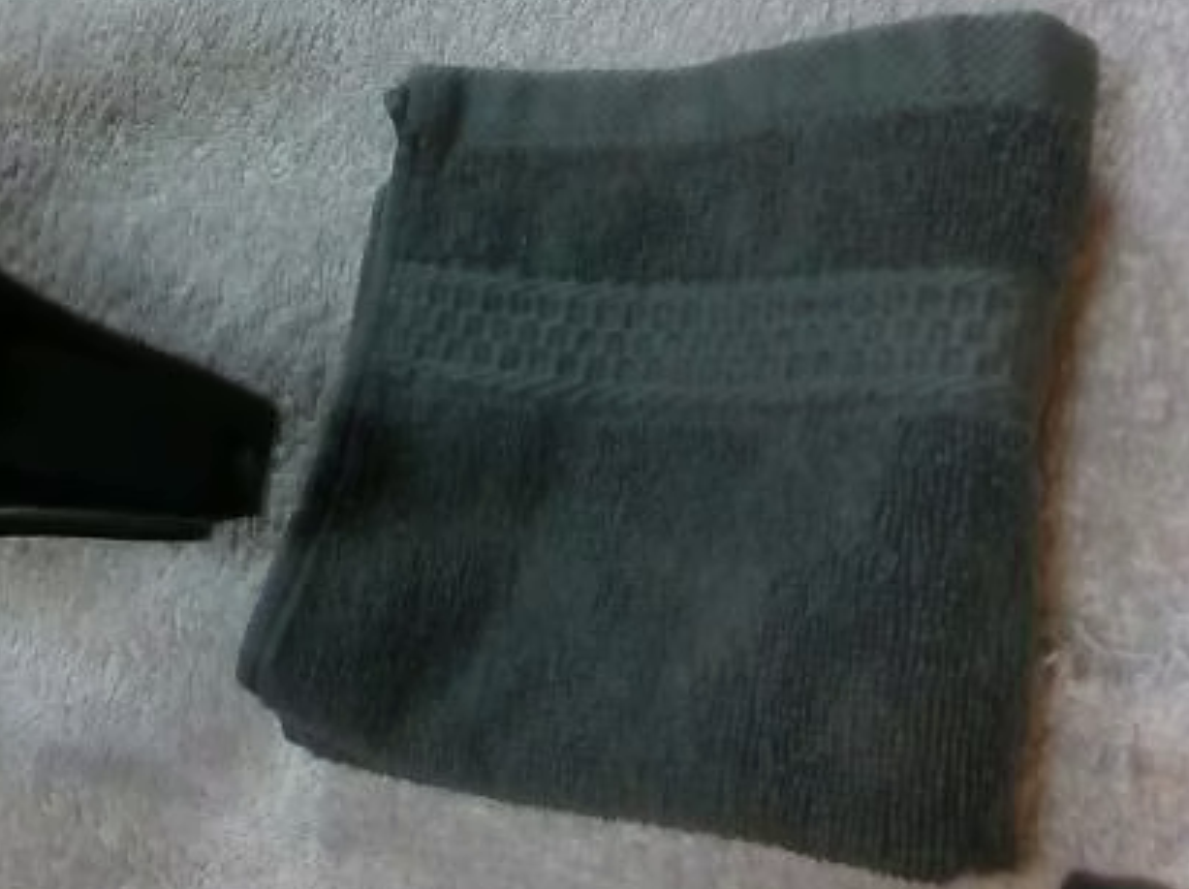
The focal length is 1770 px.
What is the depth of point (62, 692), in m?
0.43
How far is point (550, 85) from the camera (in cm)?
40.3
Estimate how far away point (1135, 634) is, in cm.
31.9
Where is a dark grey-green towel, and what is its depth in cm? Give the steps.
Position in the image: (661, 538)
Edges: (622, 816), (703, 67)
Size in pixels = sqrt((703 - 622)**2 + (816 - 67)**2) = 753 px
Real size ~ 16.1 cm
Distance = focal length * real size / size in pixels = 1770 * 16.1 / 753 = 37.8 cm
